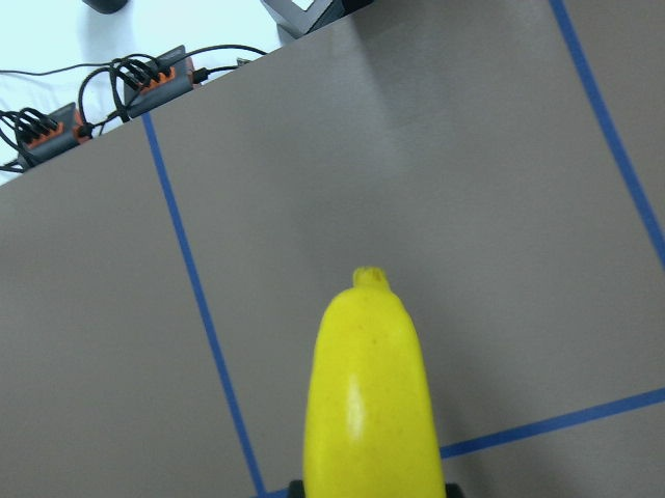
* **pixel (400, 84)/pixel (169, 39) closer to camera:** pixel (400, 84)
* **camera-to-pixel (79, 205) distance (centimeters):** 52.0
* **depth difference (pixel (247, 212) farther than pixel (517, 224)) (centimeters):** 6.4
* **est. distance pixel (517, 224) to pixel (169, 39) (centimeters):** 48.9
* **sensor-to-pixel (197, 162) distance (centimeters):** 48.5
* **depth at pixel (20, 483) (centimeters):** 52.8
* **distance from pixel (400, 84) to pixel (20, 483) (centimeters):** 58.7
